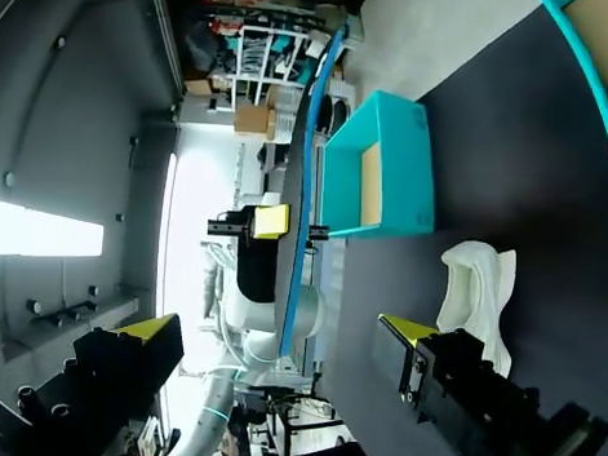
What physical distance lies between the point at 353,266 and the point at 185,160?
468.9 centimetres

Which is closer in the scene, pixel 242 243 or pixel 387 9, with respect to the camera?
pixel 242 243

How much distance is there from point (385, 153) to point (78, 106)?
3640 millimetres

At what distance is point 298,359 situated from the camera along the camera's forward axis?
4.778 ft

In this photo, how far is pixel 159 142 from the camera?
14.781 ft

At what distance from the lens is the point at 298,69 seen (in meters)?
3.530

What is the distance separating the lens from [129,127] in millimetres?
3901

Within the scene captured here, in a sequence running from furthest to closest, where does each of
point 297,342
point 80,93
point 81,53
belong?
point 80,93
point 81,53
point 297,342

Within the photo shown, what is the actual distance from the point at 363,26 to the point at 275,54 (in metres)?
1.268

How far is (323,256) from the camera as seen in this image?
1.316 meters

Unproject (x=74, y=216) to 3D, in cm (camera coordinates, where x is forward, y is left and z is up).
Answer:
(259.9, 297.2, 12.9)

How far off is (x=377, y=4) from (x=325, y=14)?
0.646m

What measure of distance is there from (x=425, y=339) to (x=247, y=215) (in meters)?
0.240

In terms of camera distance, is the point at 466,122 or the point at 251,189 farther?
the point at 251,189

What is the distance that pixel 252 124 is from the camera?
104.64 inches

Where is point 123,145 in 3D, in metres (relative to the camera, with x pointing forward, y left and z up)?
(3.820, 3.133, 1.443)

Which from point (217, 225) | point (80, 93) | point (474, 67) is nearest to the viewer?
point (217, 225)

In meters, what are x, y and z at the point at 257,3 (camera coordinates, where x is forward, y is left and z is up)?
(2.256, 0.459, 2.534)

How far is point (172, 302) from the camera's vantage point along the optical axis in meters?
4.506

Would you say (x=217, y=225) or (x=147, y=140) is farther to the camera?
(x=147, y=140)

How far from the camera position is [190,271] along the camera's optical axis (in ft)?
15.133

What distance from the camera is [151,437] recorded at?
322.6 cm

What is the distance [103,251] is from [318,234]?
15.073 feet
